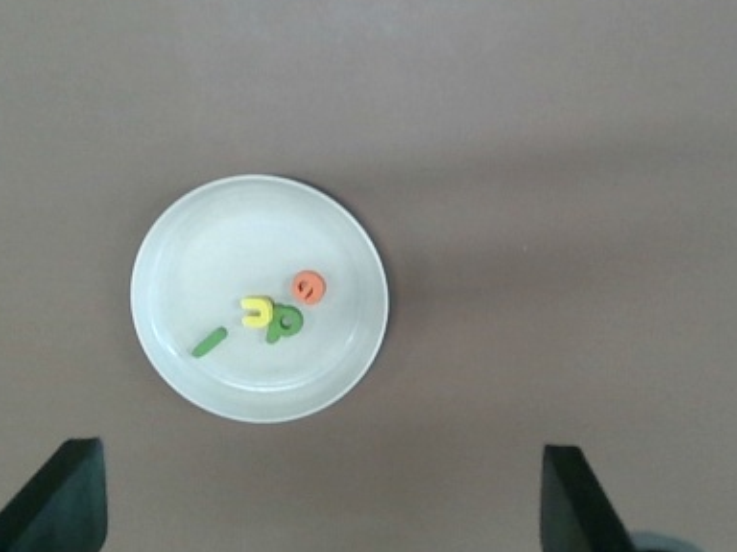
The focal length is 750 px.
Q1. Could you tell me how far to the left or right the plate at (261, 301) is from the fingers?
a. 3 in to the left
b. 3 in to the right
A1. a. 3 in to the left

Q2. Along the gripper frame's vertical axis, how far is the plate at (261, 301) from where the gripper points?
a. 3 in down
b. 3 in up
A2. a. 3 in down

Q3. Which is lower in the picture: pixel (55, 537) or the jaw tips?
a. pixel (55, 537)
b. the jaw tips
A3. a. pixel (55, 537)

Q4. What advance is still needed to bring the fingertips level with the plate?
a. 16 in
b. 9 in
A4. a. 16 in

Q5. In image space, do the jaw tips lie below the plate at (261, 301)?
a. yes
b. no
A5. a. yes

